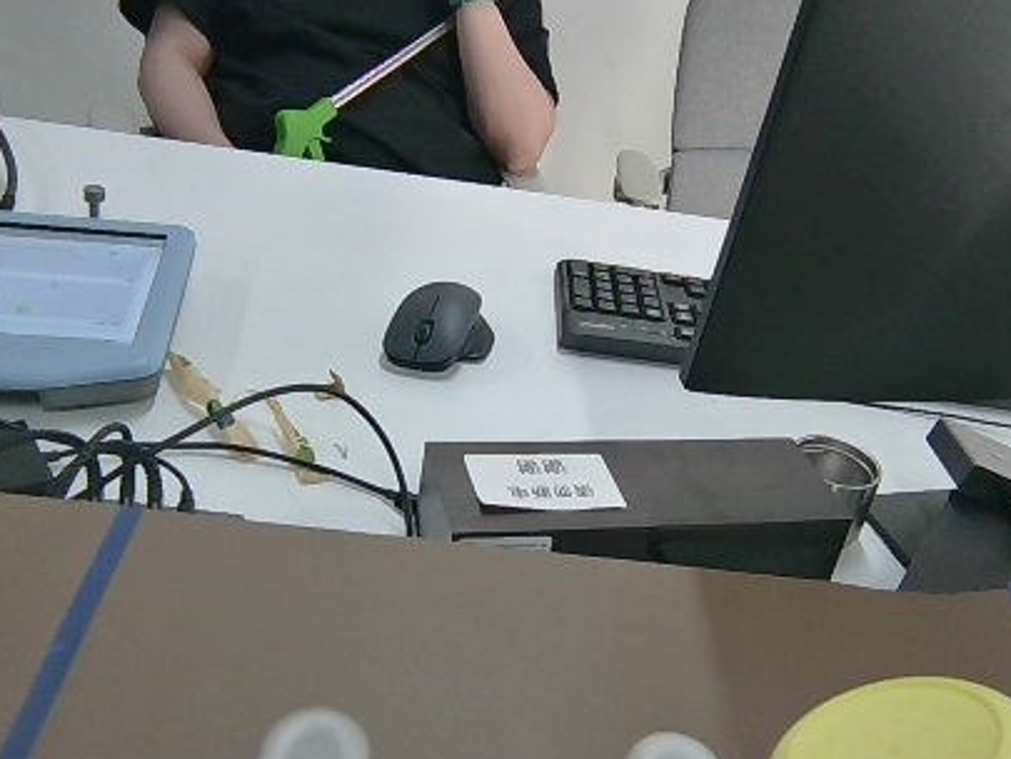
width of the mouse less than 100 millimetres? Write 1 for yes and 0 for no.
1
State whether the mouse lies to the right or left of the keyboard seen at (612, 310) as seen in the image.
Left
